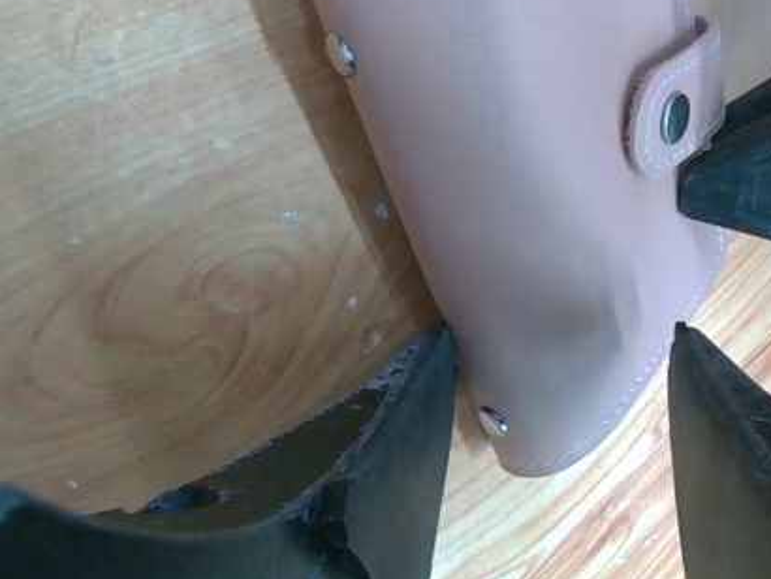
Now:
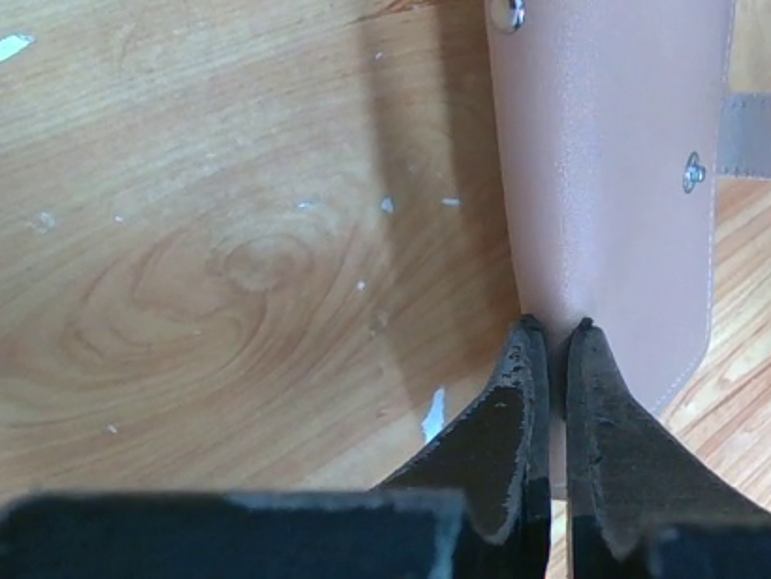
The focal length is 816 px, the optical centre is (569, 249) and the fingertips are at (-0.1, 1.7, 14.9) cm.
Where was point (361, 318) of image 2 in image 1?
[353, 337]
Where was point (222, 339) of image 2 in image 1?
[199, 371]
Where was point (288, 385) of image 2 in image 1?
[274, 417]
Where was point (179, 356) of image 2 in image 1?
[150, 394]
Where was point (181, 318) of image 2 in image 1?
[151, 351]
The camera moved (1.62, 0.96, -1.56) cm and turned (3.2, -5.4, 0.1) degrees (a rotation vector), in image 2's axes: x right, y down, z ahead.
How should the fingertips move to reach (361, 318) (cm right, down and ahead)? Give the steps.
Same point in image 1: (353, 337)
Lens distortion: small
With the camera's turn undone = (353, 337) rotated by (-3.2, 5.4, -0.1) degrees = (432, 382)
Shift in x = 432 − 361 = 71 px
Pixels from centre = 432 − 569 = -137 px
Depth = (focal length × move right − pixels from centre × move ahead) ÷ shift = (816 × 1.62 − (-137) × (-1.56)) ÷ 71 = (1321.92 − 213.72) ÷ 71 = 1108.2 ÷ 71 = 15.6 cm
Right of the camera = (x − centre x) × depth ÷ focal length = (361 − 569) × 15.6 ÷ 816 = -4.0 cm
Down from the camera = (y − centre y) × depth ÷ focal length = (318 − 249) × 15.6 ÷ 816 = 1.3 cm
From the fingertips = (right, down, depth) − fingertips = (-4.0, 1.3, 15.6) − (-0.1, 1.7, 14.9) = (-3.9, -0.4, 0.7) cm
Between the fingers? maybe
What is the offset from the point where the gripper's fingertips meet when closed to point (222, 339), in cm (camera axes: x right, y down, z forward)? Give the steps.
Same point in image 1: (199, 371)
Lens distortion: small
With the camera's turn undone = (199, 371) rotated by (-3.2, 5.4, -0.1) degrees = (285, 413)
Shift in y = 413 − 339 = 74 px
Pixels from centre = 413 − 249 = 164 px
Depth = (focal length × move down − pixels from centre × move ahead) ÷ shift = (816 × 0.96 − 164 × (-1.56)) ÷ 74 = (783.36 − (-255.84)) ÷ 74 = 1039.2 ÷ 74 = 14.0 cm
Right of the camera = (x − centre x) × depth ÷ focal length = (222 − 569) × 14.0 ÷ 816 = -6.0 cm
Down from the camera = (y − centre y) × depth ÷ focal length = (339 − 249) × 14.0 ÷ 816 = 1.5 cm
From the fingertips = (right, down, depth) − fingertips = (-6.0, 1.5, 14.0) − (-0.1, 1.7, 14.9) = (-5.9, -0.2, -0.9) cm
Between the fingers? no
